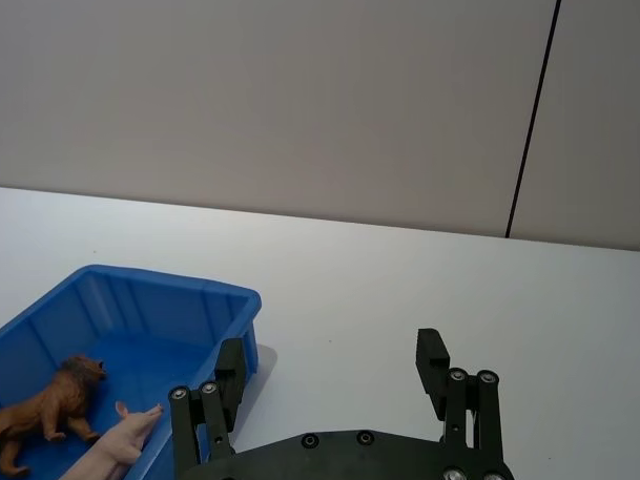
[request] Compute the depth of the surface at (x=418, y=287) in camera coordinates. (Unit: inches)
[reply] 17.4
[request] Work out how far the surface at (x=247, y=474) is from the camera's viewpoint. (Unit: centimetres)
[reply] 10.8
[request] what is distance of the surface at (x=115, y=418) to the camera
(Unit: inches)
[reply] 12.6
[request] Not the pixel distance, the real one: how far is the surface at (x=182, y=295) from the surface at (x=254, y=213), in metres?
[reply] 0.259
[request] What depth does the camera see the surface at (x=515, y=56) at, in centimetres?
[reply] 41.0
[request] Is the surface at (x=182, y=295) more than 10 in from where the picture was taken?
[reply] Yes
